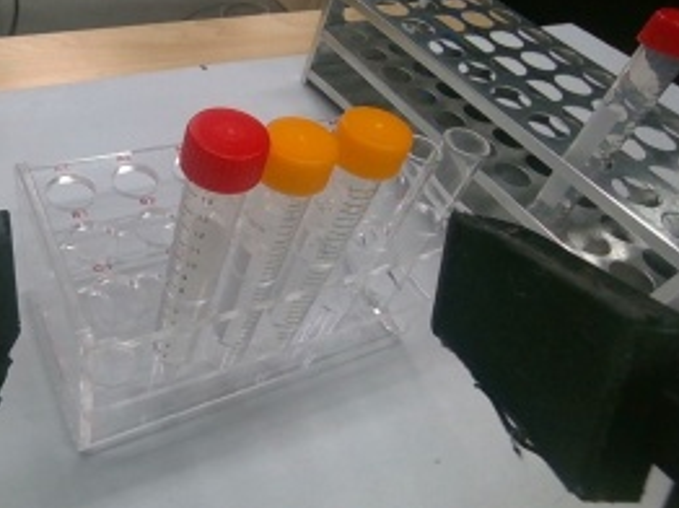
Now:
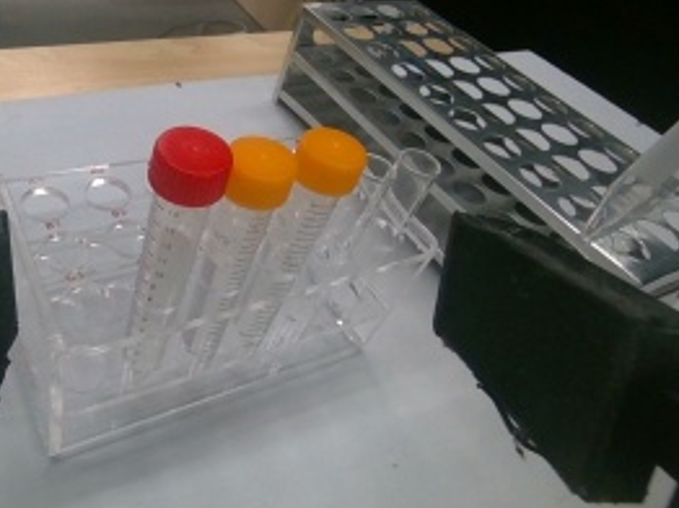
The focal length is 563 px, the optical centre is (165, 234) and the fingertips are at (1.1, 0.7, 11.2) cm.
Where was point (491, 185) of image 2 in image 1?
[536, 166]
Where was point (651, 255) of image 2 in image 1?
out of view
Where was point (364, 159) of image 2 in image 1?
[408, 139]
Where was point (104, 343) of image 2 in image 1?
[134, 337]
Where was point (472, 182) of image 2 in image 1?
[516, 164]
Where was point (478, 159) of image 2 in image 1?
[521, 139]
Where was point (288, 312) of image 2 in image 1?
[325, 301]
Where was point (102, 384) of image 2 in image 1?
[132, 378]
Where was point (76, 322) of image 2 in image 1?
[105, 315]
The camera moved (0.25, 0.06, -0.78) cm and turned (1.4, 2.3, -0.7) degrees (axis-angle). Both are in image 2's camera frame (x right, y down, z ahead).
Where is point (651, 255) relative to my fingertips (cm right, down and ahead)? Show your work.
In image 1: out of view, so can't triangulate
Depth ≈ 23.4 cm
Right of the camera ≈ 20.4 cm
Down from the camera ≈ 0.9 cm
Offset = (right, down, depth) − fingertips = (20.4, 0.9, 23.4) − (1.1, 0.7, 11.2) = (19.3, 0.2, 12.2) cm
Would the fingertips close on that exact spot? no
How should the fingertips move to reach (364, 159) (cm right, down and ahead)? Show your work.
In image 1: (408, 139)
Lens distortion: small
Without the rotation = (408, 139) rotated by (-1.4, -2.3, 0.7) degrees = (382, 157)
Disparity in x = 382 − 364 = 18 px
Pixels from centre = 382 − 165 = 217 px
Depth = (focal length × move right − pixels from centre × move ahead) ÷ disparity = (563 × 0.25 − 217 × (-0.78)) ÷ 18 = (140.75 − (-169.26)) ÷ 18 = 310.01 ÷ 18 = 17.2 cm
Right of the camera = (x − centre x) × depth ÷ focal length = (364 − 165) × 17.2 ÷ 563 = 6.1 cm
Down from the camera = (y − centre y) × depth ÷ focal length = (159 − 234) × 17.2 ÷ 563 = -2.3 cm
Offset = (right, down, depth) − fingertips = (6.1, -2.3, 17.2) − (1.1, 0.7, 11.2) = (5.0, -3.0, 6.0) cm
Would the fingertips close on that exact spot? no
